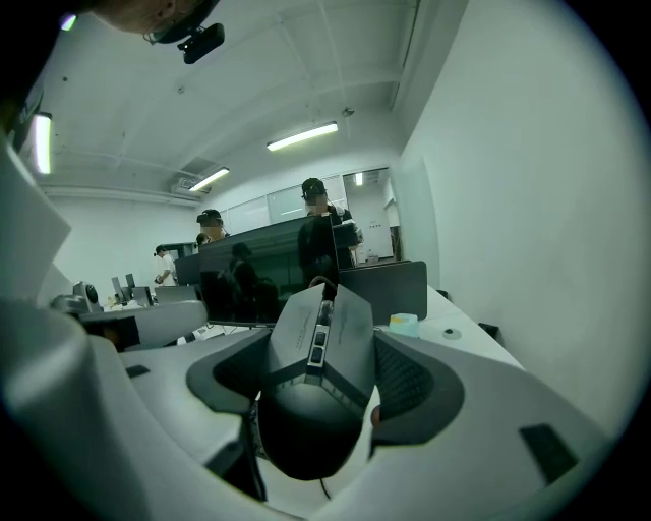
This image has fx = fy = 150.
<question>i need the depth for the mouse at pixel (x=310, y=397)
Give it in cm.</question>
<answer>The depth is 6.6 cm.</answer>
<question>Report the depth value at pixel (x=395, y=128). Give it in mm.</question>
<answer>Depth: 2310 mm.</answer>
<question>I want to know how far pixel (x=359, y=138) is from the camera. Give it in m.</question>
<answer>Roughly 2.493 m.</answer>
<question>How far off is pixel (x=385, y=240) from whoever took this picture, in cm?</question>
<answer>312.9 cm from the camera.</answer>
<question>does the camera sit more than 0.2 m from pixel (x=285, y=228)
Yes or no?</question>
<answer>yes</answer>
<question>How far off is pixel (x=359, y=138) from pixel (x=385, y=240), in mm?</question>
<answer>Approximately 2113 mm.</answer>
